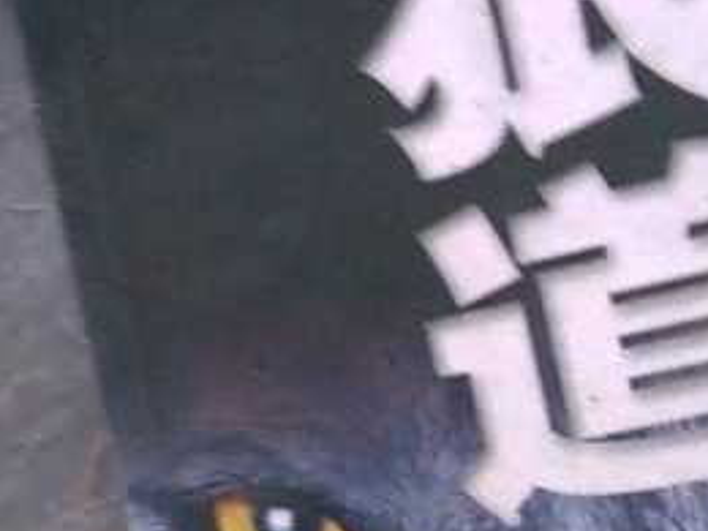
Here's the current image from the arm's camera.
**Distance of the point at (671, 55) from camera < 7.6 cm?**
No.

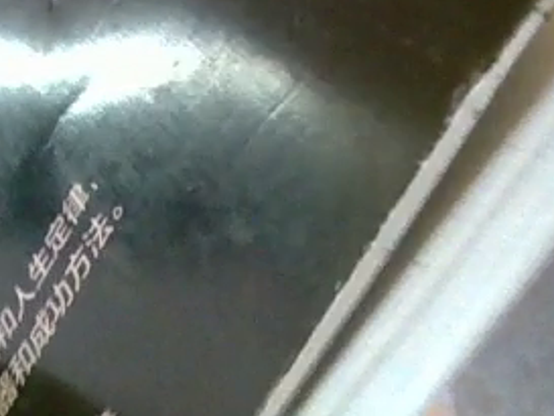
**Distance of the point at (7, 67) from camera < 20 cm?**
Yes.

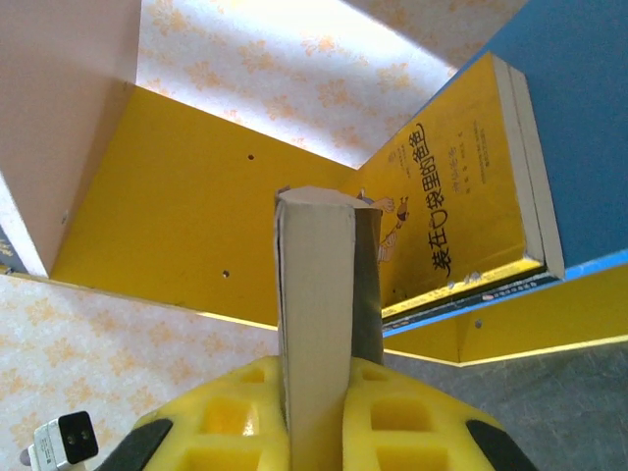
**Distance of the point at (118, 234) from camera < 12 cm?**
No.

